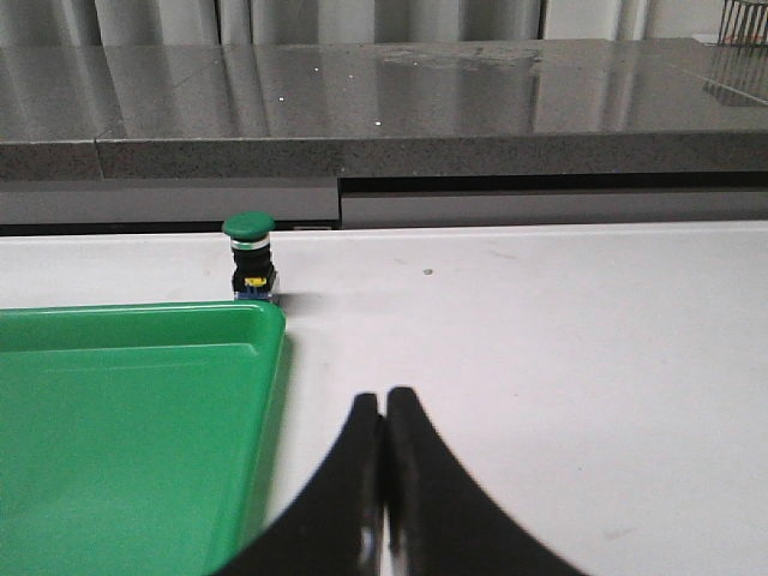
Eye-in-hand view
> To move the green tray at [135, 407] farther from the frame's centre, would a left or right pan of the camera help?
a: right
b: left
a: right
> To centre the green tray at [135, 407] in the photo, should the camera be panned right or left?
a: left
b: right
a: left
